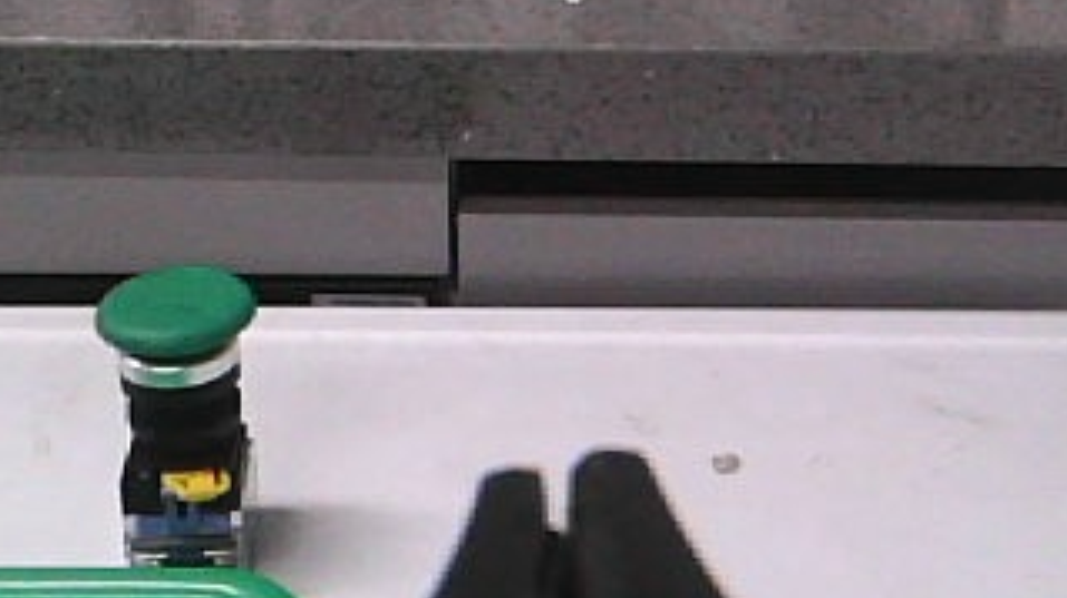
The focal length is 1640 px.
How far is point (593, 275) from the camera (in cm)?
56.9
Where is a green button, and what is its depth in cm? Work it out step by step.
Pixel: (175, 315)
Endpoints: (98, 315), (252, 315)
Span in pixels = 252 − 98 = 154 px
Physical span ≈ 3.7 cm
Depth = focal length × physical span / span in pixels = 1640 × 3.7 / 154 = 39.4 cm
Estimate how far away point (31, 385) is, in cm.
51.6
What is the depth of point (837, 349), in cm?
53.8
